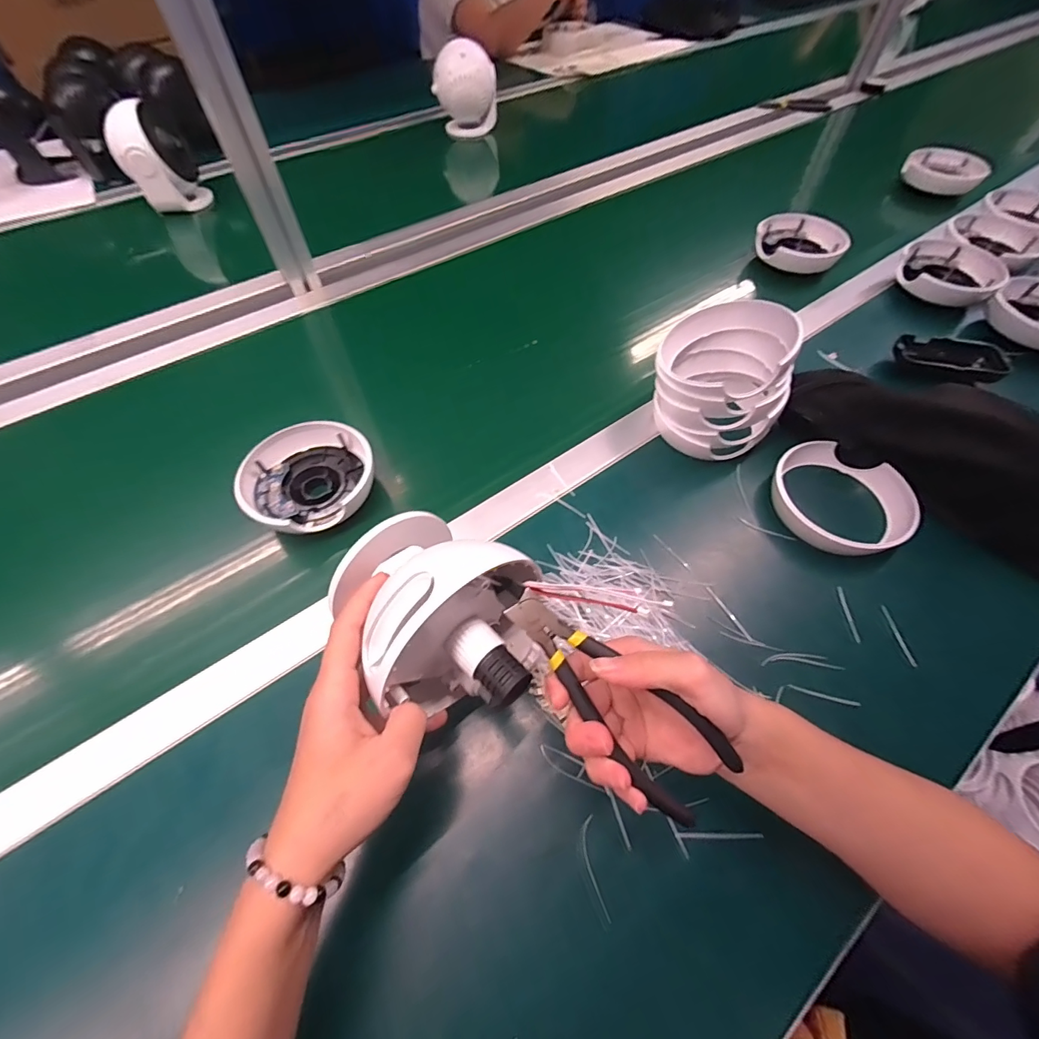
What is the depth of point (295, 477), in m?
0.395
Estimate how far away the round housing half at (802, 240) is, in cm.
62.1
